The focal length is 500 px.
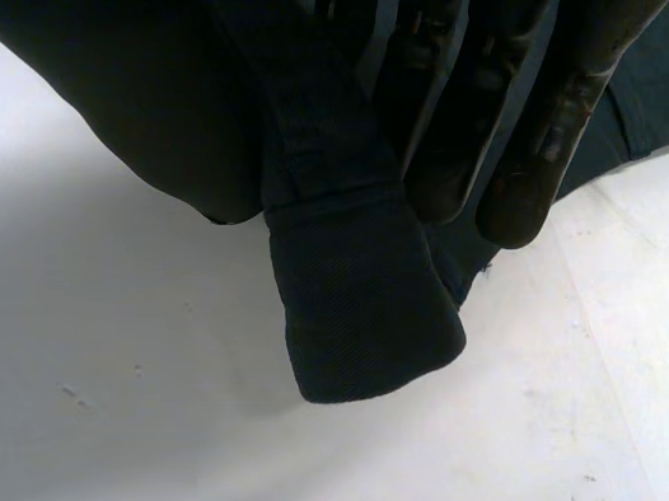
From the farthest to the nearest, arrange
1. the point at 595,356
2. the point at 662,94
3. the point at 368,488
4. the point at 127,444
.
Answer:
the point at 662,94
the point at 595,356
the point at 368,488
the point at 127,444

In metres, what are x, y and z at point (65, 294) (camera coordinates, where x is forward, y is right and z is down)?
(0.139, -0.073, 0.012)

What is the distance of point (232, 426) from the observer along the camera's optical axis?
150 millimetres

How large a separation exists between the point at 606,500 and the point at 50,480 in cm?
20.4

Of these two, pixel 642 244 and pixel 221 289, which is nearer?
pixel 221 289

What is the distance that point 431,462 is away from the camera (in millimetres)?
175

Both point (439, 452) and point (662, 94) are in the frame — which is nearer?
point (439, 452)

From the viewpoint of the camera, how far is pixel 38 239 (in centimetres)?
14.0

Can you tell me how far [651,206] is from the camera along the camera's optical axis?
27.1 cm

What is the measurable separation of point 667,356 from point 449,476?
0.15 m

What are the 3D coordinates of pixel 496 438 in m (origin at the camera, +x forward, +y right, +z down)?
(0.189, 0.061, 0.071)

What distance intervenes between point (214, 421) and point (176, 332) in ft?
0.09

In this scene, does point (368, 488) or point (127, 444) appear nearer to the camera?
point (127, 444)

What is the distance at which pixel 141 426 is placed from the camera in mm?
140

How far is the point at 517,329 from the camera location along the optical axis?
0.676 feet

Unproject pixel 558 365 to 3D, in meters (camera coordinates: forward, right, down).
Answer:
(0.212, 0.096, 0.049)

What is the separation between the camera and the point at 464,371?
0.19m

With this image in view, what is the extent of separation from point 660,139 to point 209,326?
268 mm

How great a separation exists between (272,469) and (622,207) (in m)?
0.22

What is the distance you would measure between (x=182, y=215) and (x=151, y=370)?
0.05 m

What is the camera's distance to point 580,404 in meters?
0.21

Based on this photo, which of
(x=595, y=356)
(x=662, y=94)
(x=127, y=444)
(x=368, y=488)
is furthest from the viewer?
(x=662, y=94)

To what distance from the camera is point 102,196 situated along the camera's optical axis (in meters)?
0.15
